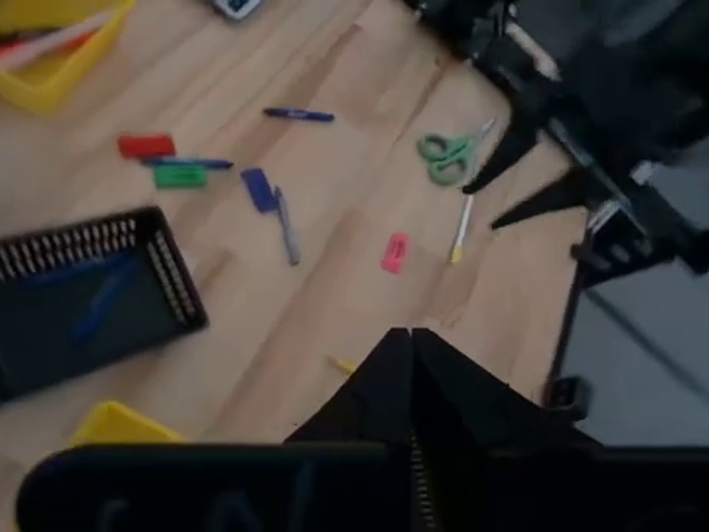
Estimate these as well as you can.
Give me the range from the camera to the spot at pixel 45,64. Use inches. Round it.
About 17 inches

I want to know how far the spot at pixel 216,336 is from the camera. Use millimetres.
About 439 millimetres

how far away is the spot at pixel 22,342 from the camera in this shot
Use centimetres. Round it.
About 37 centimetres

